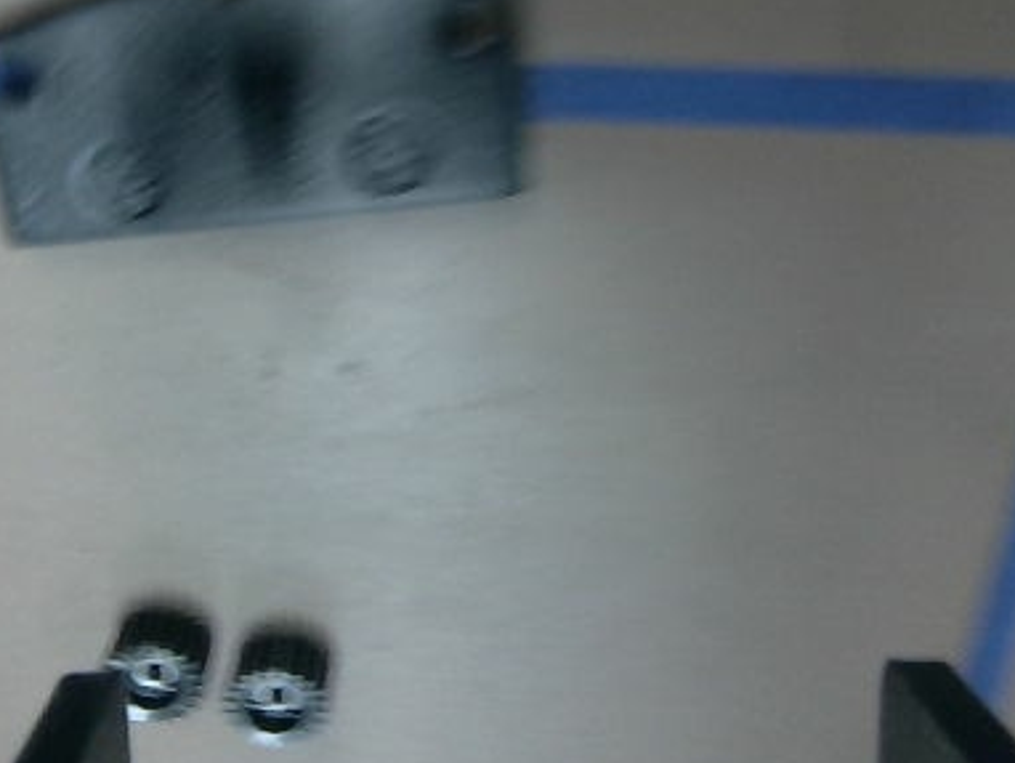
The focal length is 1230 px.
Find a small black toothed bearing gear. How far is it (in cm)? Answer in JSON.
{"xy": [160, 655], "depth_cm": 25.1}
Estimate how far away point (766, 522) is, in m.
0.240
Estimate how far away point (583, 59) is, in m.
0.203
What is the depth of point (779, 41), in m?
0.200
